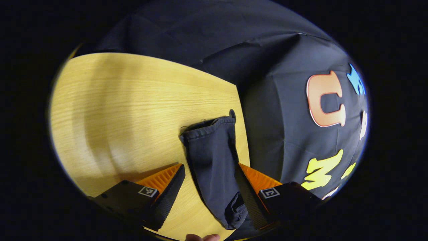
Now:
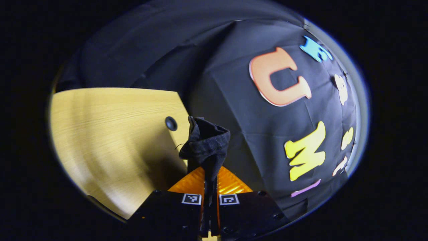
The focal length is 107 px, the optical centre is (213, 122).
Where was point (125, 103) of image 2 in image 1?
[200, 89]
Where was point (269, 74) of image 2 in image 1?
[321, 95]
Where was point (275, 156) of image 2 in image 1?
[298, 168]
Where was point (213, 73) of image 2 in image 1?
[276, 79]
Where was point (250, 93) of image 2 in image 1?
[302, 108]
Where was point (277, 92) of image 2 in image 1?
[322, 113]
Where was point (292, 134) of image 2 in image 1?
[319, 153]
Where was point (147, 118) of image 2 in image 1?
[216, 110]
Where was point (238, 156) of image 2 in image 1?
[271, 160]
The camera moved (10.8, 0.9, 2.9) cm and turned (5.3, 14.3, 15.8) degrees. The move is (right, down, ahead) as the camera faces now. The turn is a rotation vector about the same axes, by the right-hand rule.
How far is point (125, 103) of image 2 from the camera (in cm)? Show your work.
In image 1: (200, 89)
Lens distortion: too large to triangulate
Depth by eye ≈ 19.2 cm
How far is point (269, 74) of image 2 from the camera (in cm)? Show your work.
In image 1: (321, 95)
Lens distortion: too large to triangulate
Depth by eye ≈ 37.8 cm
